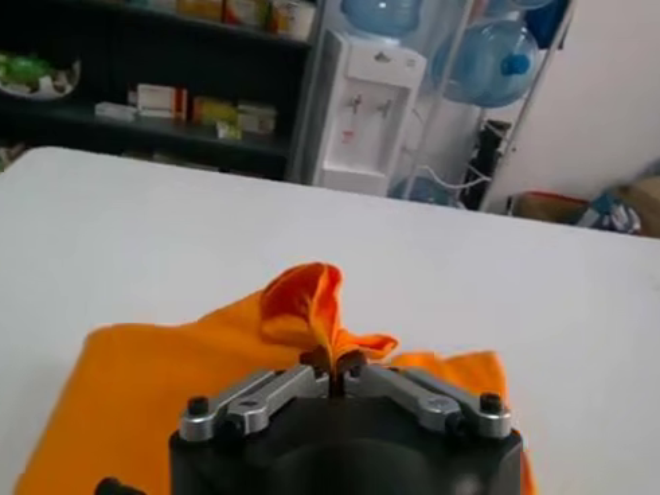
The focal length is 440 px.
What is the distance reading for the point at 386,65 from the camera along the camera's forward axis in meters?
1.423

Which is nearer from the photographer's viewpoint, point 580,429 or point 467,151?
point 580,429

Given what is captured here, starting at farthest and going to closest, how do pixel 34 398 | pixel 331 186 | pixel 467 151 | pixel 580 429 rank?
pixel 467 151
pixel 331 186
pixel 580 429
pixel 34 398

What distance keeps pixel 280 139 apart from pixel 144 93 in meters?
0.526

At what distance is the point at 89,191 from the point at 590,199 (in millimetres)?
2407

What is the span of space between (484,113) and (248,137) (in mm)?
1029

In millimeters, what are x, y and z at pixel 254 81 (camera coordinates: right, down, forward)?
(-298, -651, 1725)

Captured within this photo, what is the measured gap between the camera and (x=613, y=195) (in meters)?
2.138

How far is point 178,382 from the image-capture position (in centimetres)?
28.1

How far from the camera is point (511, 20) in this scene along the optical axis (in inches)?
60.26

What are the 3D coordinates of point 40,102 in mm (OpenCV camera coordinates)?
(-992, -495, 1460)

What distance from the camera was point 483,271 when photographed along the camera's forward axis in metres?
0.542

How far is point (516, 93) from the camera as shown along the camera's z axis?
4.913 ft

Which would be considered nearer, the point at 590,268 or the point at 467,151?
the point at 590,268

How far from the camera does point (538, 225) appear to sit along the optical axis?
69.5 centimetres

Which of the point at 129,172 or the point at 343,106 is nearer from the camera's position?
the point at 129,172

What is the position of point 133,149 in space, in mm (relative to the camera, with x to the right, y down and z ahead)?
(-823, -407, 1808)

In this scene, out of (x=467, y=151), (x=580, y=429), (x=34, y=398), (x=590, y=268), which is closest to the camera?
(x=34, y=398)

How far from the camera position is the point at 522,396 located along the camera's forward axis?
380mm

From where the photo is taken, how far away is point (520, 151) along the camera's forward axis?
2088mm

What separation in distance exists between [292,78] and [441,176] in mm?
826

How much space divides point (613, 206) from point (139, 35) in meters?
2.109

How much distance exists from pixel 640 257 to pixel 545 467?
493 millimetres
